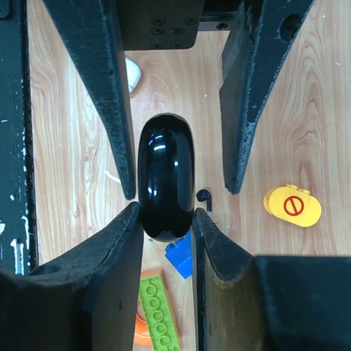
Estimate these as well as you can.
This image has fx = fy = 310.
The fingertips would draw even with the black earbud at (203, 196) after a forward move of 155 mm.
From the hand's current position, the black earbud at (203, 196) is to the right.
